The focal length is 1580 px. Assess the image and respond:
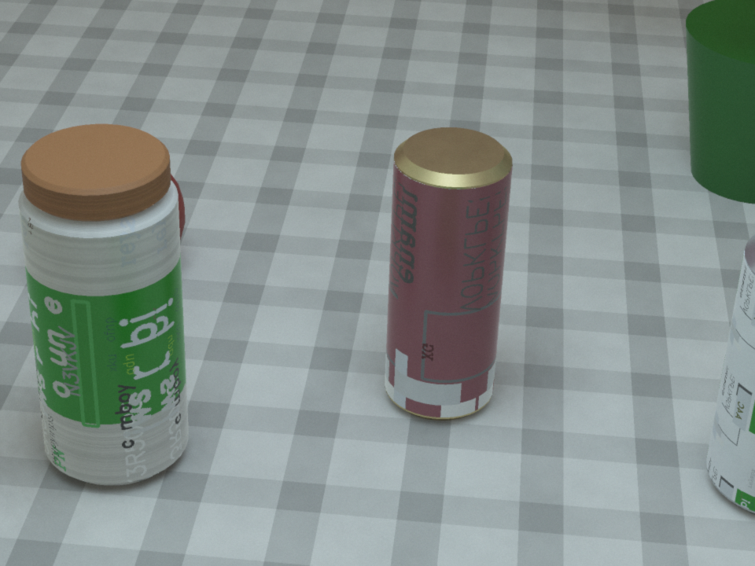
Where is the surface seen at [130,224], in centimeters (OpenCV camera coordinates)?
(-10.0, -2.4, 63.5)

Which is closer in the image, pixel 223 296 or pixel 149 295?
pixel 149 295

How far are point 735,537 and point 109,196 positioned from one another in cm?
30.8

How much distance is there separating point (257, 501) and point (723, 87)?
0.384 metres

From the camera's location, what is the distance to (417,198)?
27.14 inches

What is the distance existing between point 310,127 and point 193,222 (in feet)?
0.453

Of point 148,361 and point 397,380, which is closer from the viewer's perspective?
point 148,361

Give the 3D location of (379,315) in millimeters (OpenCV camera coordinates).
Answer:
(1, 17, 828)

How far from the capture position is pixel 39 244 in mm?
640

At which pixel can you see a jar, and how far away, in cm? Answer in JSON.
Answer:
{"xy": [105, 301], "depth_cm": 64.6}

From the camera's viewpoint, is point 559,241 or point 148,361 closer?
point 148,361

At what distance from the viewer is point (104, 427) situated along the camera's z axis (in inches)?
26.81

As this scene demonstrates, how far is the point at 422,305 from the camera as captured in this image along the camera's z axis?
716mm

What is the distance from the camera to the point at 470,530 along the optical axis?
688 mm

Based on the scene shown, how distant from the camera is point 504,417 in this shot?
2.485ft

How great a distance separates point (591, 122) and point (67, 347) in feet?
1.552

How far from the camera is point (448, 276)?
0.705m

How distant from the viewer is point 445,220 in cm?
68.9
